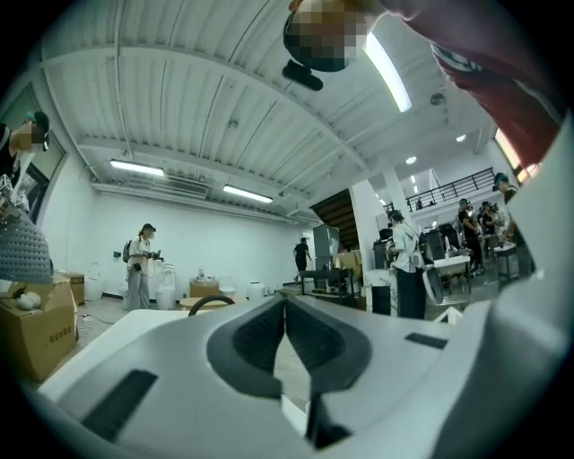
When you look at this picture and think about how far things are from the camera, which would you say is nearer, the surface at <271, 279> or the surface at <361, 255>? surface at <361, 255>
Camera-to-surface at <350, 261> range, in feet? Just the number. 8.0
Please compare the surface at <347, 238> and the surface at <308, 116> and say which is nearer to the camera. surface at <308, 116>
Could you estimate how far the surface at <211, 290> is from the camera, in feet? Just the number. 7.9
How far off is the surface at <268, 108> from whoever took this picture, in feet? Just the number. 4.6
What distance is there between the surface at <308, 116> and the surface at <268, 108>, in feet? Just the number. 1.8
